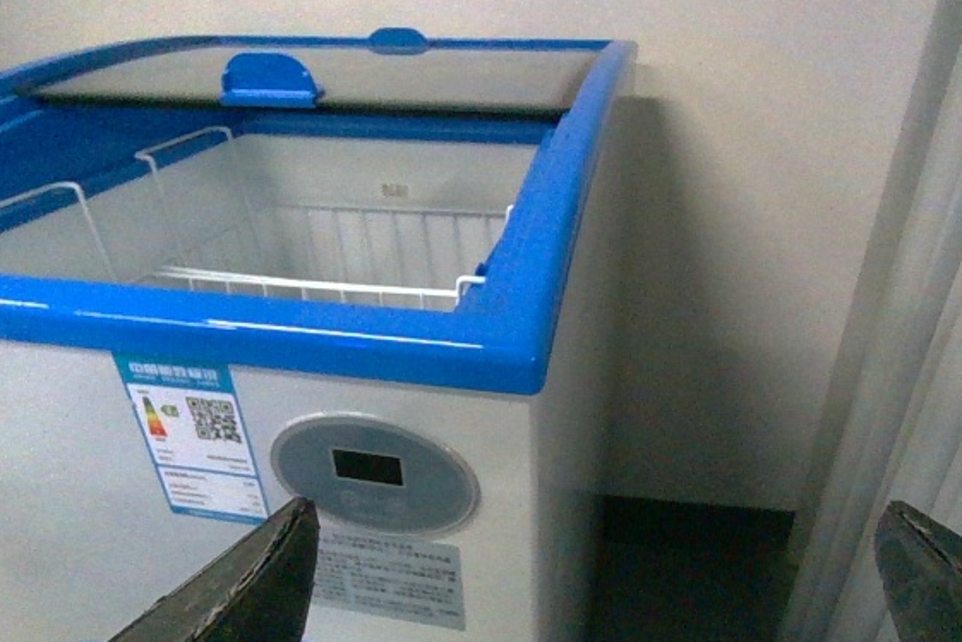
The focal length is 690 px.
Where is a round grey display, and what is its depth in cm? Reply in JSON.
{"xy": [372, 472], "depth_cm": 35.7}
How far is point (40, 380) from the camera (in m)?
0.370
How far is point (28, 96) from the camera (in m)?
0.629
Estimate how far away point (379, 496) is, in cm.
36.5
